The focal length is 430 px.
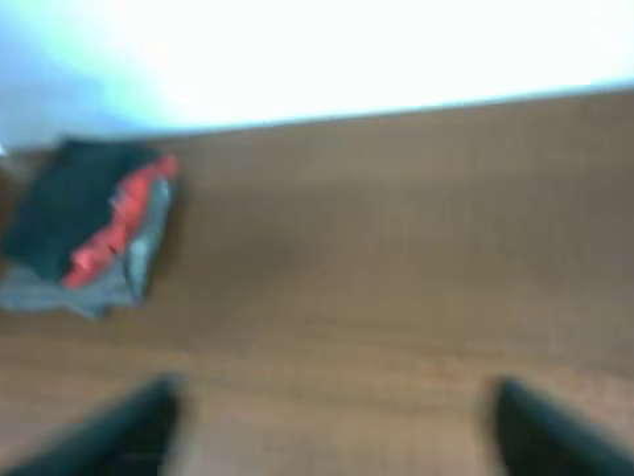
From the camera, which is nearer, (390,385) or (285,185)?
(390,385)

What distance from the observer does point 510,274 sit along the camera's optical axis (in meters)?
0.50

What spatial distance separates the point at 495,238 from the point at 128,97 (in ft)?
2.22

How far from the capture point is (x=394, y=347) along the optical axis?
50.2cm

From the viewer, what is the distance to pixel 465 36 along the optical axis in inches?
22.75

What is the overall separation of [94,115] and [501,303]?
2.653ft

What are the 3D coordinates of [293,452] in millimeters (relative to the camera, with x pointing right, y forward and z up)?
(-25, 475, -238)

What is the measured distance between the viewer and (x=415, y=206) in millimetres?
593

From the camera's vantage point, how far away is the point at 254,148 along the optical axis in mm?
755

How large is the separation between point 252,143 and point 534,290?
0.51 meters

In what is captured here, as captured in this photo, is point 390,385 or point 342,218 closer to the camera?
point 390,385

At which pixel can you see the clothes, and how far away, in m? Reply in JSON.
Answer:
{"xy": [74, 198], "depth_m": 0.649}

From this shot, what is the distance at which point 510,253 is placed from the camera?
20.37 inches

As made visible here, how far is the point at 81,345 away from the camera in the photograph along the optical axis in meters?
0.64

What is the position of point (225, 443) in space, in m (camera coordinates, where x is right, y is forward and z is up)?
(-0.107, 0.504, -0.240)

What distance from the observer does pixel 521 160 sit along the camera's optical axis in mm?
579

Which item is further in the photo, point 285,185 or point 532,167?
point 285,185

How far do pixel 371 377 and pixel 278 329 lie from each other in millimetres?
138
